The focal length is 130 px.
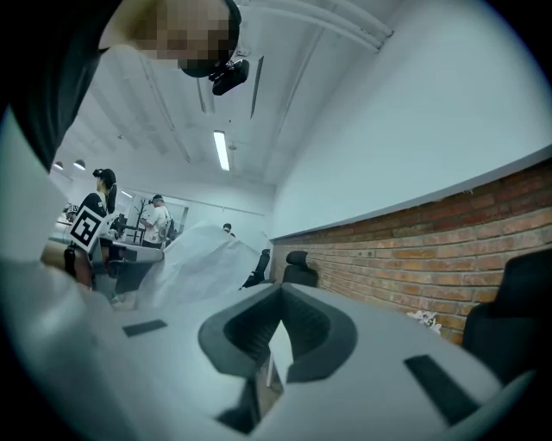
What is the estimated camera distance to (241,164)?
3321 mm

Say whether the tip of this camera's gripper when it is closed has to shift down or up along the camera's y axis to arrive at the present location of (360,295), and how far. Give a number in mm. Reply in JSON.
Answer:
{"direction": "down", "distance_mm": 445}

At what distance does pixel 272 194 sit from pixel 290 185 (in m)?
1.71

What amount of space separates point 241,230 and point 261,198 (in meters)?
1.18

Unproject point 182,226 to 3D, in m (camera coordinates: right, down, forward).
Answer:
(-2.880, 0.194, 3.372)

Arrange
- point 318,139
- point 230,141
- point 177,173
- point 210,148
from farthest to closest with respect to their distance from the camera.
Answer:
point 177,173
point 210,148
point 230,141
point 318,139

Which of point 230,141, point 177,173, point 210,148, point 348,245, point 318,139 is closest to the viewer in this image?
point 348,245

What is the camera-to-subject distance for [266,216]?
13.002 feet

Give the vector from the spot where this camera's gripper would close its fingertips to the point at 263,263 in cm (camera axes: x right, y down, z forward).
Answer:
(-34.3, 95.0, 278.6)

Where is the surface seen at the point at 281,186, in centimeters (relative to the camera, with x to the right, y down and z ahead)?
(7.6, -87.2, 334.5)

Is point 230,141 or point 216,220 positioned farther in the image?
point 216,220

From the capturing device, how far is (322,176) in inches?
50.81

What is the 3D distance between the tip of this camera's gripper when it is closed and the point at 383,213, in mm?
797

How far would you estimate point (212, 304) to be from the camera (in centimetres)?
6.6

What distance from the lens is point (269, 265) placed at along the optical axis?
3.55 metres

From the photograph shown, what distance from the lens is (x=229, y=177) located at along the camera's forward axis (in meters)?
3.85

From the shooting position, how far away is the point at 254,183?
4.05 meters

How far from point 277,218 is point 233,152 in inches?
76.93

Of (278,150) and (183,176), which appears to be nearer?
(278,150)

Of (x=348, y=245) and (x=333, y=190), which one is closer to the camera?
(x=348, y=245)

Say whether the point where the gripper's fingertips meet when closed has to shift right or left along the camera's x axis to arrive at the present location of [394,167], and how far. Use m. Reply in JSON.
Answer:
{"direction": "right", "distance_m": 0.598}

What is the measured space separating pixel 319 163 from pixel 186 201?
12.717 feet

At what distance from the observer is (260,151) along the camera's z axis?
275.9 centimetres

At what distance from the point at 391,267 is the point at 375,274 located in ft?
0.38

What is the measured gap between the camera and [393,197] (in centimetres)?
50.6

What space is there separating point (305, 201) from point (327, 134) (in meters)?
0.85

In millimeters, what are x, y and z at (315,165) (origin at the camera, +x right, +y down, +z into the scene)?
(450, -665, 1505)
